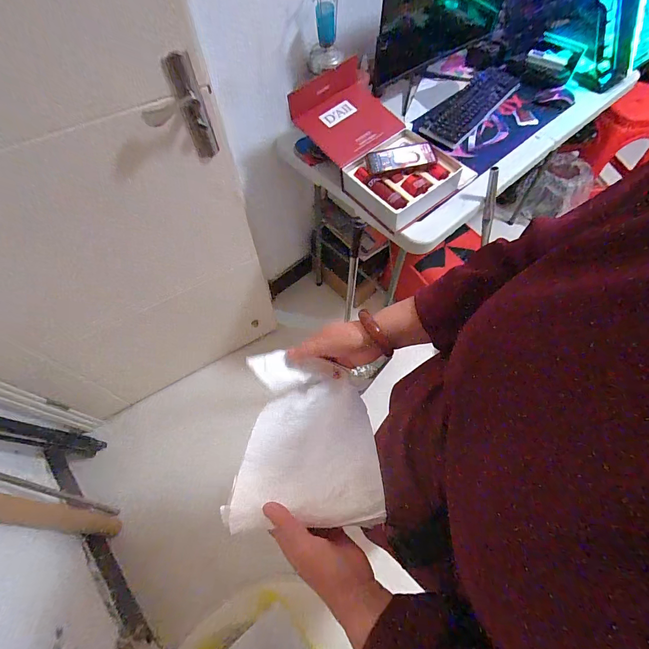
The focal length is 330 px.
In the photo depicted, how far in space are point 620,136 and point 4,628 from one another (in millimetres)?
2893

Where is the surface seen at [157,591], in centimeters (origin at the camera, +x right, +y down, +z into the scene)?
(-53.0, 85.0, 105.9)

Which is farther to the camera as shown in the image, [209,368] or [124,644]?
[209,368]

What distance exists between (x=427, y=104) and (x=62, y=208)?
1.18 m

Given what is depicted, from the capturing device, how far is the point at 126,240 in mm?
1036

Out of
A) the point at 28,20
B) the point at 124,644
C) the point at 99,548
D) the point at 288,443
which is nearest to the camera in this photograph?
the point at 288,443

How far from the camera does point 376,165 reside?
2.744 ft

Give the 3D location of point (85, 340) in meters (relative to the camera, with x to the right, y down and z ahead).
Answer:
(-0.833, 0.057, 1.162)

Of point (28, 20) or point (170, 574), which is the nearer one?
point (28, 20)

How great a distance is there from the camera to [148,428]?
136.2 cm

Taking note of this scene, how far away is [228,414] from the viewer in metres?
1.49

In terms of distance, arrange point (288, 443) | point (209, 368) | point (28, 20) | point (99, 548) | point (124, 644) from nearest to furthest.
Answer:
point (288, 443), point (28, 20), point (124, 644), point (99, 548), point (209, 368)

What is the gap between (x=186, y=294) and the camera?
1278 millimetres

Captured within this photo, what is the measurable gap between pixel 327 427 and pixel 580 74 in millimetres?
1447

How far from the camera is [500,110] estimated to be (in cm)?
107.3

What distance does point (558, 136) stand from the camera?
999 mm

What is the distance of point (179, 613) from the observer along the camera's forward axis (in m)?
1.03

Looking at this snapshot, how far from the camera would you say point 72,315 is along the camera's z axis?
1108 millimetres

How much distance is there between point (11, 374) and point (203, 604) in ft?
3.09

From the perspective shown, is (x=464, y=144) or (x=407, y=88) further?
(x=407, y=88)

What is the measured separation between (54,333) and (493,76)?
1672 millimetres

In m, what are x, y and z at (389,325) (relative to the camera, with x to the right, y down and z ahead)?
(0.082, 0.002, 0.418)

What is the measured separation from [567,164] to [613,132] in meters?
0.23
